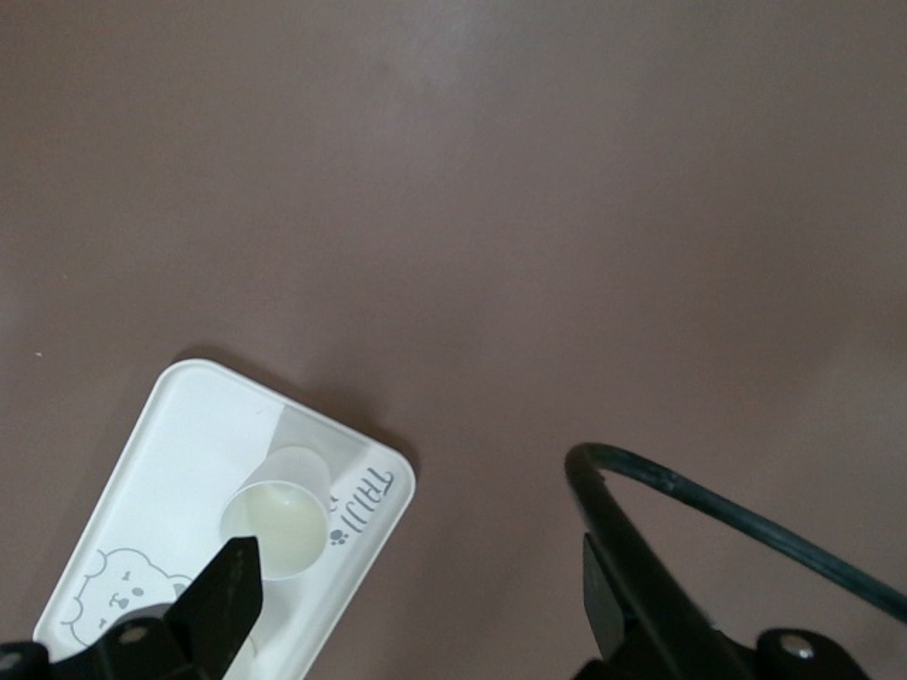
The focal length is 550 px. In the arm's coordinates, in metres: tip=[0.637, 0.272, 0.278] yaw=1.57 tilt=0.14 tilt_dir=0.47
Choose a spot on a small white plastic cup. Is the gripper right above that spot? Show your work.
Small white plastic cup: at (281, 503)
Spot straight below the gripper: (417, 334)
Gap right in the image: about -0.102 m
Gap up in the image: about -0.109 m
Image right, in the arm's axes = (cos(yaw), sin(yaw)) = (cos(1.57), sin(1.57)) = (0.001, 1.000)
Image up, in the arm's axes = (-sin(yaw), cos(yaw)) = (-1.000, 0.001)
Move = gap right * image right + gap up * image up = -0.102 * (0.001, 1.000) + (-0.109) * (-1.000, 0.001) = (0.109, -0.102) m
Goal = tip + move = (0.637, 0.272) + (0.109, -0.102) = (0.746, 0.170) m
Distance to move = sqrt(0.109^2 + (-0.102)^2) = 0.149 m
Lined up (within 0.02 m)? 0.149 >= 0.02, so no
